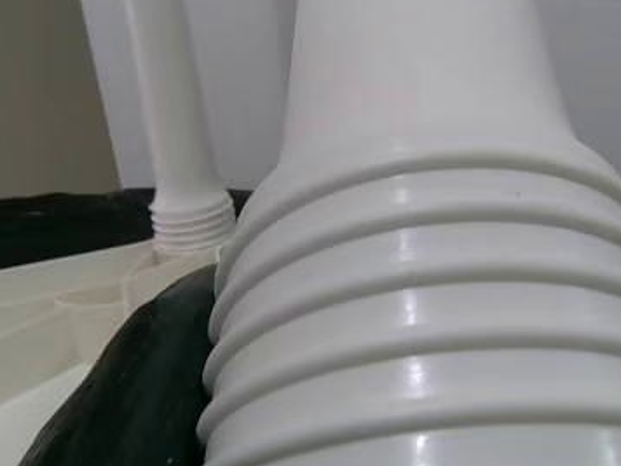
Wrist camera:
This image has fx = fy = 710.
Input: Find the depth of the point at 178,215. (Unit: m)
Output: approx. 0.365 m
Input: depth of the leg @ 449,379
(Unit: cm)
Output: approx. 5.4 cm
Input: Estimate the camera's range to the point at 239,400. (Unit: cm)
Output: approx. 6.1 cm
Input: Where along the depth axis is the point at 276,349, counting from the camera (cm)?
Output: approx. 6.1 cm
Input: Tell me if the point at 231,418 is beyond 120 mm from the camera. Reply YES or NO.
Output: NO
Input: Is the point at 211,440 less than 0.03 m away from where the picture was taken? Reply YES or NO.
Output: NO
